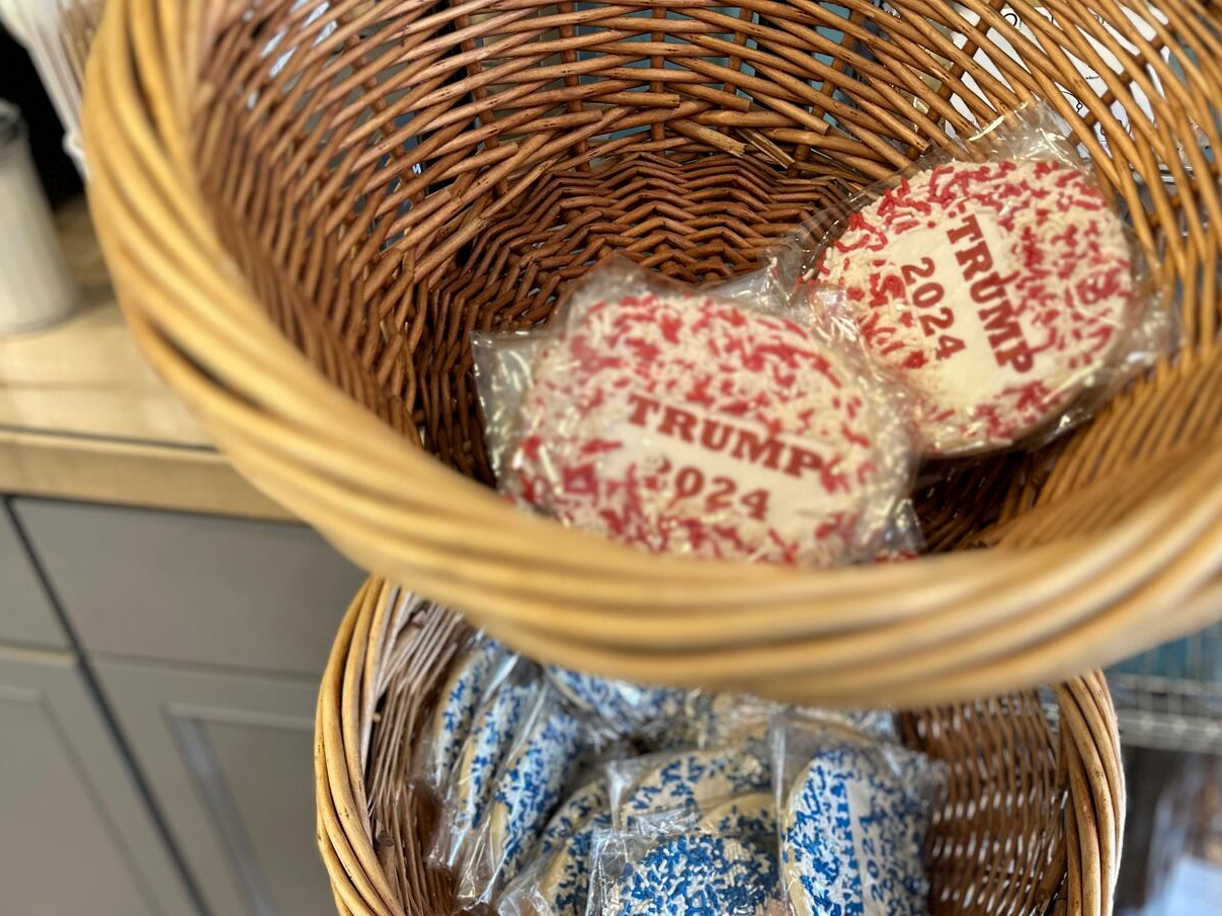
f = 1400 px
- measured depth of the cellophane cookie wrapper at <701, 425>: 41 centimeters
